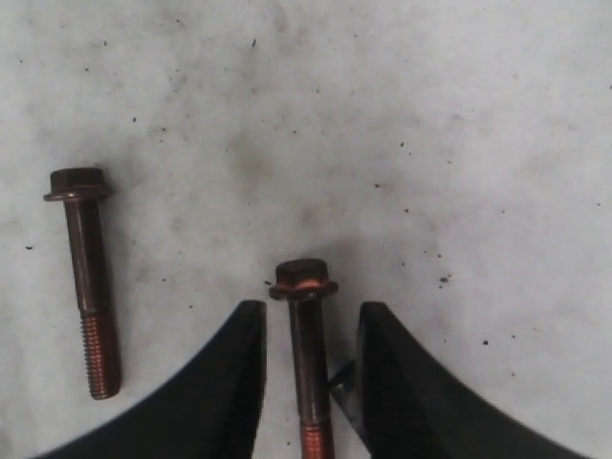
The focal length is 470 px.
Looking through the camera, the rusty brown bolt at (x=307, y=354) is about 0.136 metres away.
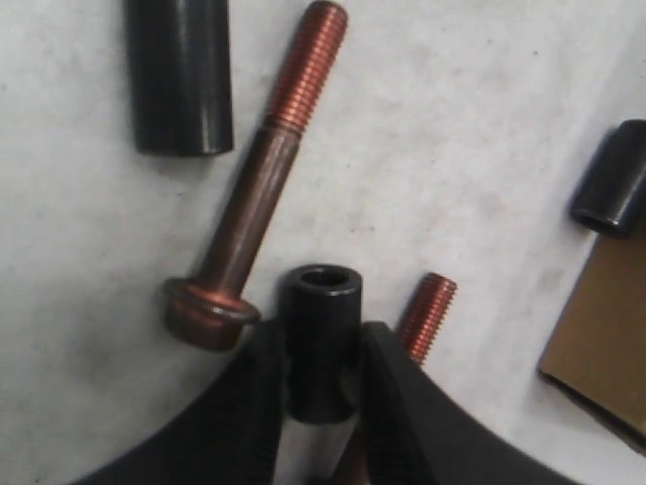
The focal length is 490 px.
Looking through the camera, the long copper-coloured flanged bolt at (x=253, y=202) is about 0.100 metres away.
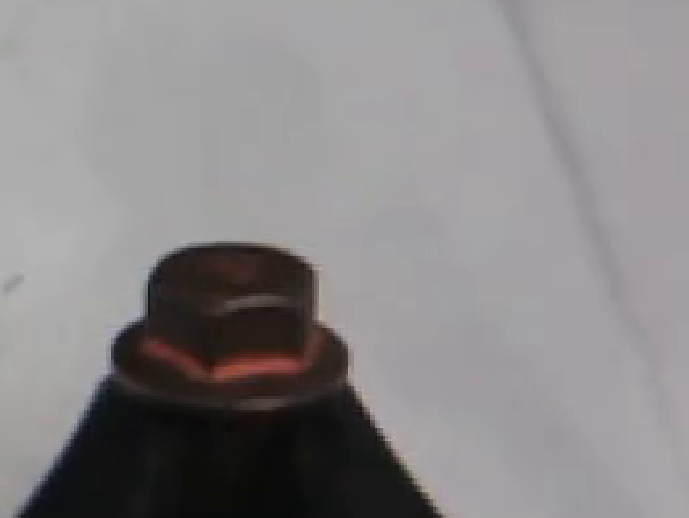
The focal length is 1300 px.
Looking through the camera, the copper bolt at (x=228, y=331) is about 0.107 metres away.
